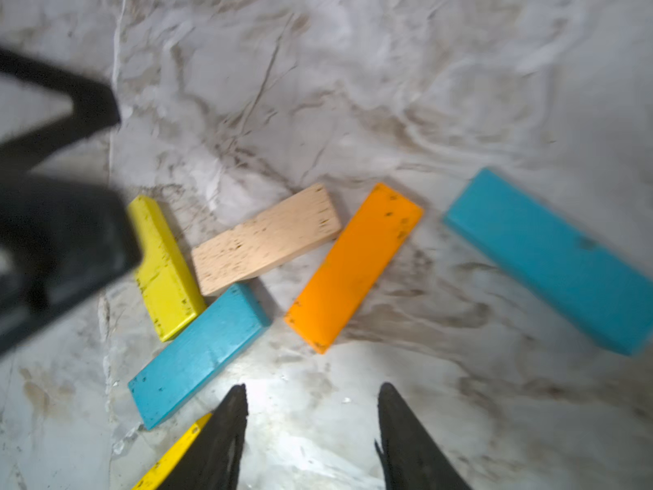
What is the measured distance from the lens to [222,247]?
161mm

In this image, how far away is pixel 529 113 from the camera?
0.153 meters

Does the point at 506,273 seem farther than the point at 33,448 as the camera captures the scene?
No

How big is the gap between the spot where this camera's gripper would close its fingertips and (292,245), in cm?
7.7

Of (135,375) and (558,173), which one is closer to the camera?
(558,173)

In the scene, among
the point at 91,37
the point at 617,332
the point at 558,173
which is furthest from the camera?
the point at 91,37

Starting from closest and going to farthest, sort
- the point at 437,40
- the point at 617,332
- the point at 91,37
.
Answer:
the point at 617,332, the point at 437,40, the point at 91,37

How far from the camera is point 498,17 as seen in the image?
6.46 inches

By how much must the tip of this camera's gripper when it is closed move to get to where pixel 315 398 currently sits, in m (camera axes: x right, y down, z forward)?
(-0.002, 0.028, 0.056)

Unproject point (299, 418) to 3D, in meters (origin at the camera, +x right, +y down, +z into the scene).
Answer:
(-0.015, 0.089, 0.151)

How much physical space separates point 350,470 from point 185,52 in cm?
28.4

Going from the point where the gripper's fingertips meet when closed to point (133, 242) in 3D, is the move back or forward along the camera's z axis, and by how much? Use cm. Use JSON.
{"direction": "back", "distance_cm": 5.1}

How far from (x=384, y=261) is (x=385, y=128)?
78 millimetres

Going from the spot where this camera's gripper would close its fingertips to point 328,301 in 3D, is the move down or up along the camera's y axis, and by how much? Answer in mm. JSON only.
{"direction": "up", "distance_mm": 23}

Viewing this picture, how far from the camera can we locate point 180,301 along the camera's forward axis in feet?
0.529

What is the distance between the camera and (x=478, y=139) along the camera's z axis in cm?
15.6

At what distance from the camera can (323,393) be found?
151mm

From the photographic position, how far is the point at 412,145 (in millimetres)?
162

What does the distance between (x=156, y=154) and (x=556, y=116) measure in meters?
0.253

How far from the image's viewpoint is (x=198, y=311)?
0.161m

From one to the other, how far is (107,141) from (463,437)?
300 millimetres

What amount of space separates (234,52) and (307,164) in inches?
4.11

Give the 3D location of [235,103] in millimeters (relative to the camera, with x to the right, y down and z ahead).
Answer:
(-65, -93, 191)

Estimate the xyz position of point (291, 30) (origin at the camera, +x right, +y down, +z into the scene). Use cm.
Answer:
(-2.5, -14.1, 19.2)

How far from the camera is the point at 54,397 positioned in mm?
185

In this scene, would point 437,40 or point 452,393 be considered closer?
point 452,393

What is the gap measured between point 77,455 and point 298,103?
10.37 inches
